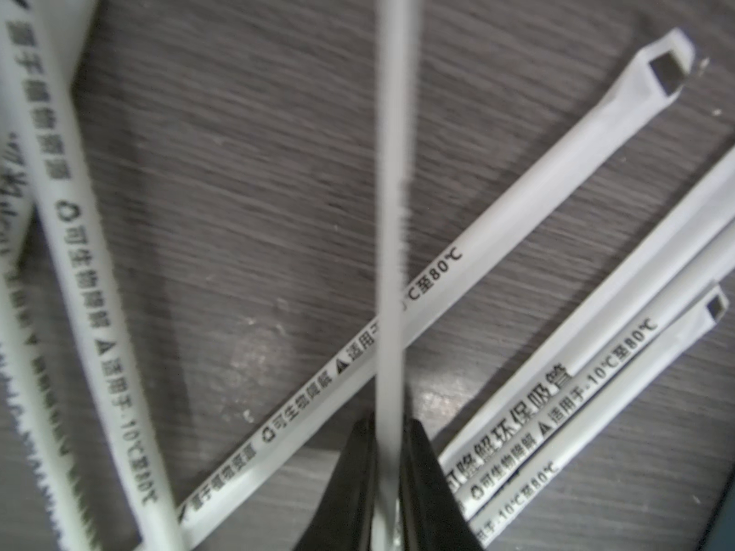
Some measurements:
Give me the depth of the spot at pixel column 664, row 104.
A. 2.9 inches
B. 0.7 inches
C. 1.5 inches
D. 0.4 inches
A

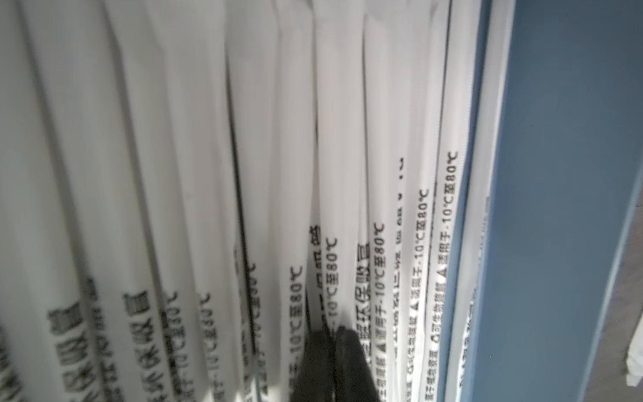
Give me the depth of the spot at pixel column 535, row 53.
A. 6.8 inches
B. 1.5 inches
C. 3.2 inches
C

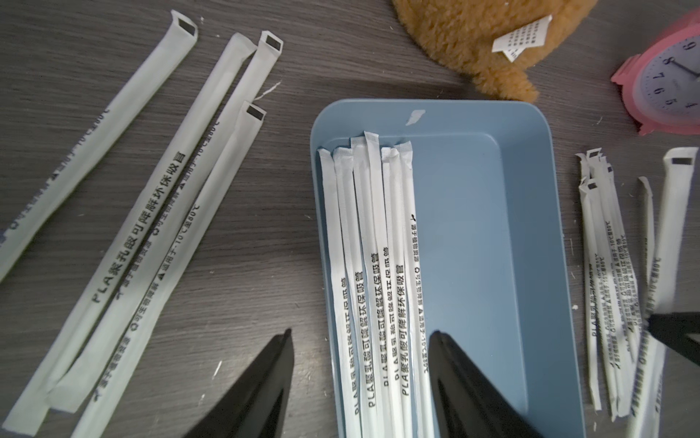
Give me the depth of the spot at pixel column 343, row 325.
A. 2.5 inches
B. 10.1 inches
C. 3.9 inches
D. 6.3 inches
D

